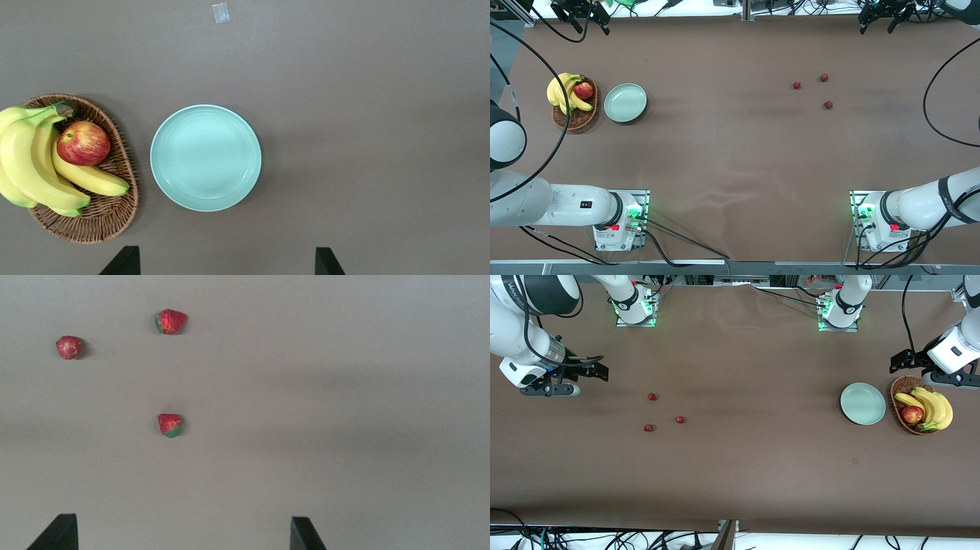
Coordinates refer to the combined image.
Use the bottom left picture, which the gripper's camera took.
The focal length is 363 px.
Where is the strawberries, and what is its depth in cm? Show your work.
Location: (70, 347)
Endpoints: (56, 347), (83, 347)
Apparent span = 83 - 56 = 27 px
Actual span ≈ 3.4 cm
Depth = focal length · actual span / apparent span = 363 · 3.4 / 27 = 45.7 cm
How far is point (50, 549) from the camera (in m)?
0.124
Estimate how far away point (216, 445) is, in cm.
53.6
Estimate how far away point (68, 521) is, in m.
0.141
